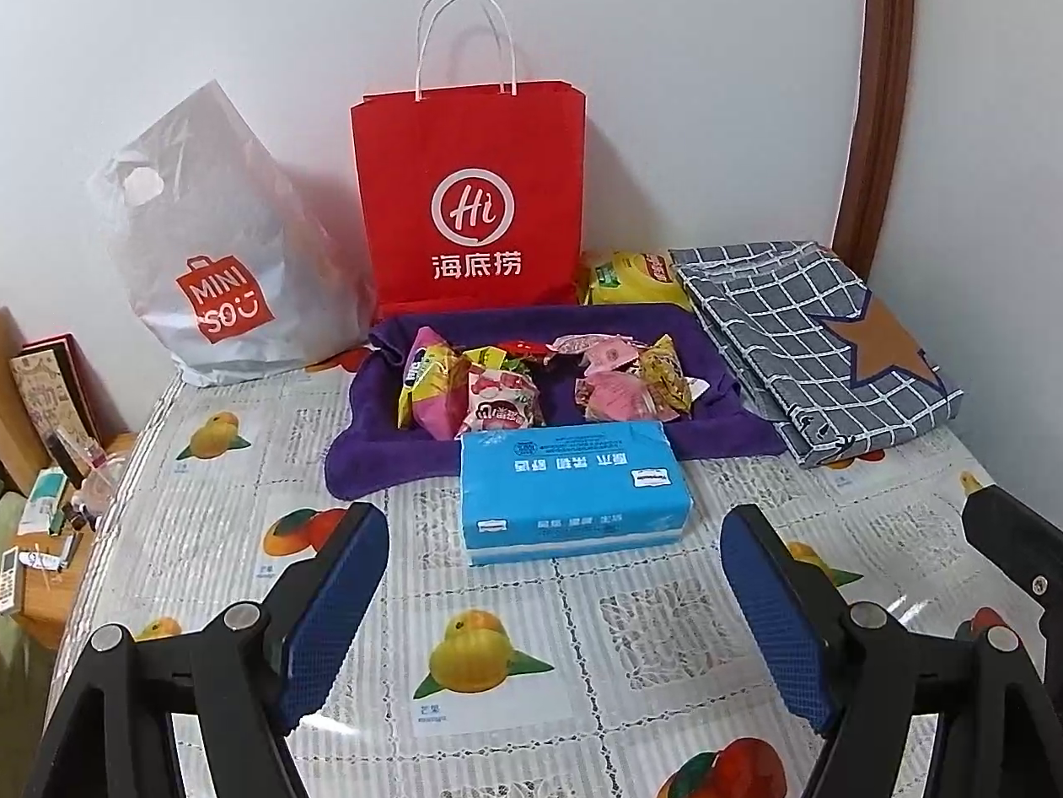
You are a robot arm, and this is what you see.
Do you know how wide the blue tissue box is?
a: 5.5 inches
b: 3.7 inches
c: 8.2 inches
b
Longest visible extent of the blue tissue box?
a: 5.9 inches
b: 10.9 inches
a
Out of the blue tissue box and the white MINISO plastic bag, which one is the farther away?
a: the white MINISO plastic bag
b: the blue tissue box
a
What's the as-the-crow-flies distance from the blue tissue box @ [589, 486] to the yellow packet @ [622, 277]?
a: 9.3 inches
b: 13.4 inches
b
